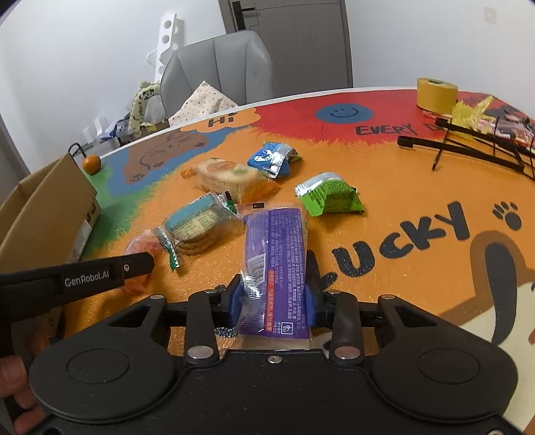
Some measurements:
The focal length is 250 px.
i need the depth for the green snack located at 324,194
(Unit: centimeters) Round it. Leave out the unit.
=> 19
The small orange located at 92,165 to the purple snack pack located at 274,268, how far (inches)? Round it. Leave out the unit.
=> 19
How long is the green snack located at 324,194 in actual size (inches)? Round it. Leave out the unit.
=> 2
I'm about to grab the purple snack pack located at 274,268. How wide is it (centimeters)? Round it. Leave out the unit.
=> 3
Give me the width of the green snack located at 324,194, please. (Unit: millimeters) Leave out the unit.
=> 34
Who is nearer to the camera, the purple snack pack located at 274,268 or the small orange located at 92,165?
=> purple snack pack
